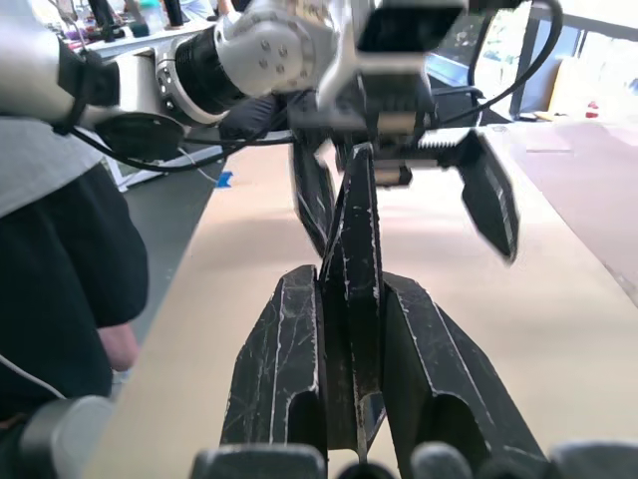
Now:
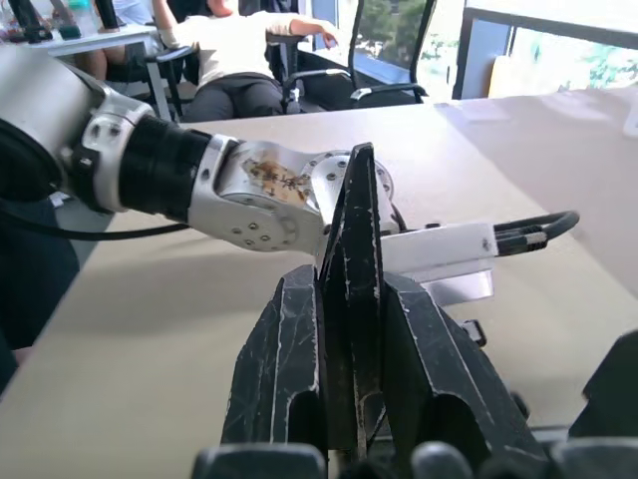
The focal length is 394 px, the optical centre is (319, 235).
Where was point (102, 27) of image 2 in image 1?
[168, 24]
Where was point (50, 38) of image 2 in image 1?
[123, 36]
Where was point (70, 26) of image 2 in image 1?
[140, 24]
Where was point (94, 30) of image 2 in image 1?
[161, 27]
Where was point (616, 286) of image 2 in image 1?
out of view
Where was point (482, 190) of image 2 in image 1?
[535, 231]
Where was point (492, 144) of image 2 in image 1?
[549, 178]
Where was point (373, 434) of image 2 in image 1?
on the gripper
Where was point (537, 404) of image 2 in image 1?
hidden
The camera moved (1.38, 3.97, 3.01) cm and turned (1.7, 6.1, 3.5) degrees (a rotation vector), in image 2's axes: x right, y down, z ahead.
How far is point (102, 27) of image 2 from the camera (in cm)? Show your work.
Match in image 1: (168, 24)
Lens distortion: small
Without the rotation = (168, 24) rotated by (-1.7, -6.1, -3.5) degrees = (107, 40)
Disparity in y = 40 - 27 = 13 px
Pixels from centre = 40 - 235 = -195 px
Depth = (focal length * move down - pixels from centre * move ahead) / disparity = (394 * 3.97 - (-195) * 3.01) / 13 = (1564.18 - (-586.95)) / 13 = 2151.13 / 13 = 165.5 cm
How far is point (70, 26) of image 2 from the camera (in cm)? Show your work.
Match in image 1: (140, 24)
Lens distortion: small
Without the rotation = (140, 24) rotated by (-1.7, -6.1, -3.5) degrees = (77, 40)
Disparity in y = 40 - 26 = 14 px
Pixels from centre = 40 - 235 = -195 px
Depth = (focal length * move down - pixels from centre * move ahead) / disparity = (394 * 3.97 - (-195) * 3.01) / 14 = (1564.18 - (-586.95)) / 14 = 2151.13 / 14 = 153.7 cm
